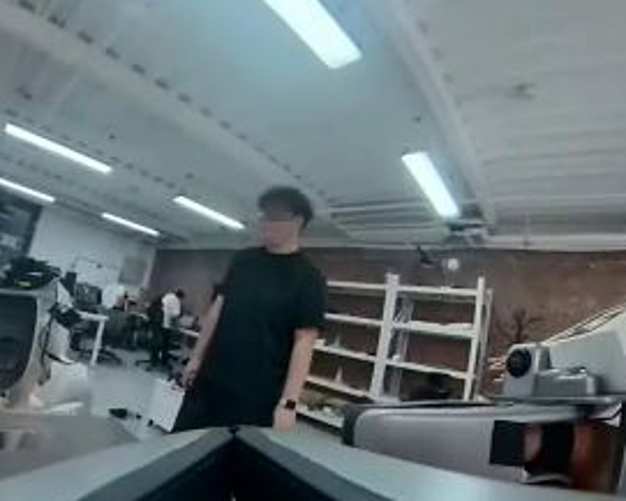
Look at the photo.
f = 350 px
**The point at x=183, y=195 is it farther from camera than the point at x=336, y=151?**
Yes

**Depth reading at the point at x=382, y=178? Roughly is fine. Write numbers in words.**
Three hundred ninety-eight centimetres

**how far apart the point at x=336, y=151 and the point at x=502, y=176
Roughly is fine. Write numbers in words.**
One hundred sixty-nine centimetres

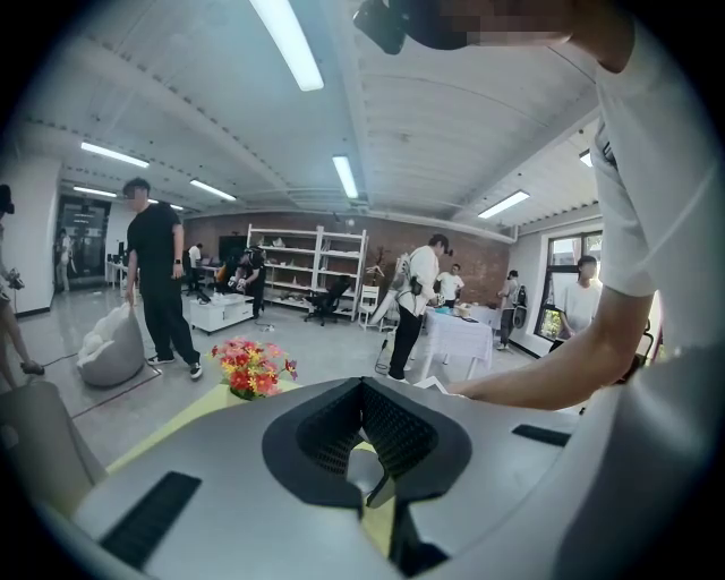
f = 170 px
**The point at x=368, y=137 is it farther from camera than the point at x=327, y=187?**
No

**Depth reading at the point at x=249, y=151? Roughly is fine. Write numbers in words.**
Two hundred eleven centimetres

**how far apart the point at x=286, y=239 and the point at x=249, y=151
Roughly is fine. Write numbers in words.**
Two hundred thirty-nine centimetres

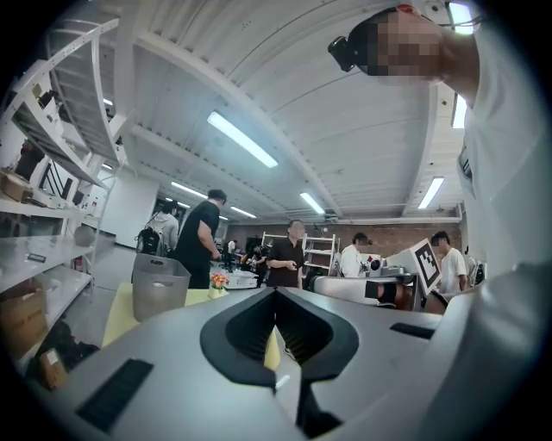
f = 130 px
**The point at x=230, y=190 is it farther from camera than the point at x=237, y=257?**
No

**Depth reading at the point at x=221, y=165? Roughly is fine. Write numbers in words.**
Three hundred centimetres

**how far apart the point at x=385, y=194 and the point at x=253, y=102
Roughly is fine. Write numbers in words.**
Three hundred forty-one centimetres

